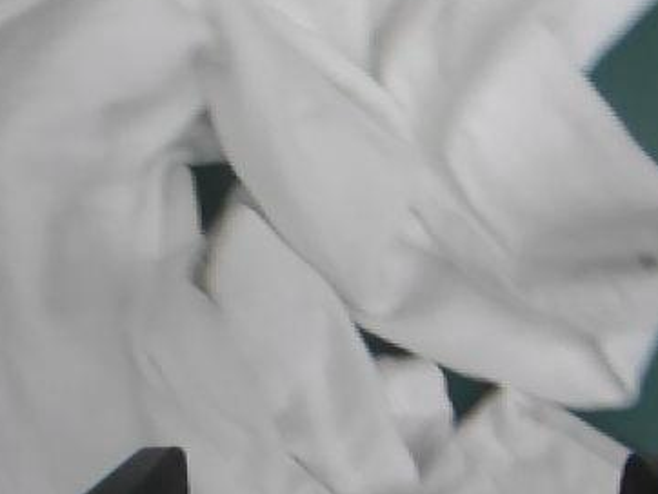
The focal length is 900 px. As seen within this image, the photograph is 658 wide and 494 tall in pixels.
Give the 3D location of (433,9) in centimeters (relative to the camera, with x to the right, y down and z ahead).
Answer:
(2.4, -5.5, 20.9)

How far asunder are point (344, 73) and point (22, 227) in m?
0.081

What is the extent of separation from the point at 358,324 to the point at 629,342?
0.210 ft

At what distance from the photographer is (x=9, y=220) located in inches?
8.24

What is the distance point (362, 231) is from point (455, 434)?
0.053 meters

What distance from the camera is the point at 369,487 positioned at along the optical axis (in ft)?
0.702

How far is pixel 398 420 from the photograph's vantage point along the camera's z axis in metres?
0.213

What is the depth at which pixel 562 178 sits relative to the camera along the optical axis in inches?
8.14

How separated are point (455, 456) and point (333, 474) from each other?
0.097 feet

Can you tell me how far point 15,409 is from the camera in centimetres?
22.4

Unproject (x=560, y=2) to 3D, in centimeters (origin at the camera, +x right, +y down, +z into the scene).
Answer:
(5.3, -5.6, 20.6)

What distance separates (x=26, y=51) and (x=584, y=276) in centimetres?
13.4

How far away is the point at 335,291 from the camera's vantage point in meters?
0.214

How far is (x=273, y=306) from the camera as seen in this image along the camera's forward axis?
0.216 metres

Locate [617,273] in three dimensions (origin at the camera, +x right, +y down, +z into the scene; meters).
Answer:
(0.067, 0.006, 0.206)

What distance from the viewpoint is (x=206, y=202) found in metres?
0.225

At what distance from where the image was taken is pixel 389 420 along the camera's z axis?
21.3 cm

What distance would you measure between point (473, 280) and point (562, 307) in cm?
2.2
